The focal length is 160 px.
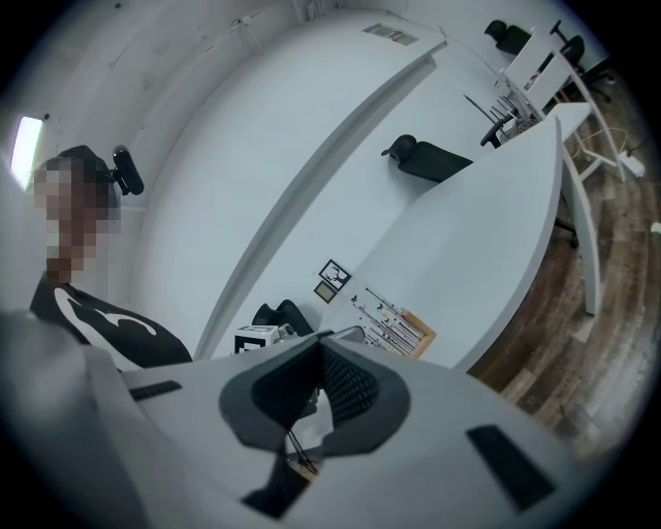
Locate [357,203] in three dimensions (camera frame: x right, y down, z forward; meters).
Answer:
(0.213, -0.427, 1.043)

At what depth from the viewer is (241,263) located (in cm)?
111.9

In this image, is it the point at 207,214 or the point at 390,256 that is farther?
the point at 207,214

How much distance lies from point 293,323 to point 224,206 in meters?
1.03

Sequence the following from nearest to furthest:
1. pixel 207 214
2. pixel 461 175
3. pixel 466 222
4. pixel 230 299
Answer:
1. pixel 466 222
2. pixel 461 175
3. pixel 207 214
4. pixel 230 299

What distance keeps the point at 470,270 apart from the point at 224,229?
136.7 centimetres

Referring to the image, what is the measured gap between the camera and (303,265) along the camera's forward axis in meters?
1.15

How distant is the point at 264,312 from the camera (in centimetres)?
106.9

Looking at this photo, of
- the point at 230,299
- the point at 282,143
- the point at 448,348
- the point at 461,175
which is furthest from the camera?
the point at 230,299

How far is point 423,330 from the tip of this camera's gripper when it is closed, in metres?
0.18

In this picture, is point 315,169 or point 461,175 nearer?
point 461,175

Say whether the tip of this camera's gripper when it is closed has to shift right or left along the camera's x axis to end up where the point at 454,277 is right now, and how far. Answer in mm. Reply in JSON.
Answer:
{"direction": "right", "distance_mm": 239}

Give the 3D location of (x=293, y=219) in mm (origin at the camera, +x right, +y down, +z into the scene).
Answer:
(-246, -327, 1113)

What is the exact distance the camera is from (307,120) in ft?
2.85

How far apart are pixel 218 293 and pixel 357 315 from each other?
4.381 ft

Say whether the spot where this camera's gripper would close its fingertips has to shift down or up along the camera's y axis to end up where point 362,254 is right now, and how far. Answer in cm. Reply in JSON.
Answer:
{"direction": "up", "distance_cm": 11.9}

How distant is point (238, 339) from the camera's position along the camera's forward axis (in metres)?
0.20

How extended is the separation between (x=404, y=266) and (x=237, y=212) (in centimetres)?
113.9

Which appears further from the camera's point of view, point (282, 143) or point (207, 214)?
point (207, 214)

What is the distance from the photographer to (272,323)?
1.09m

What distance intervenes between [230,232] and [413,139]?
147.9 centimetres

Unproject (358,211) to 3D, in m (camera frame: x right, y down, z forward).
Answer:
(0.220, -0.369, 1.051)

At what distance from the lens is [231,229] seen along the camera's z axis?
3.463 ft

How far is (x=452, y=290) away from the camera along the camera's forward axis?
22.4 centimetres

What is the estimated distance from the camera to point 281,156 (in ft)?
3.06

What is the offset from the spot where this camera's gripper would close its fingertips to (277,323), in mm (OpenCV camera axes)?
(-366, 394, 991)

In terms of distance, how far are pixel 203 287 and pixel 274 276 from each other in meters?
0.68
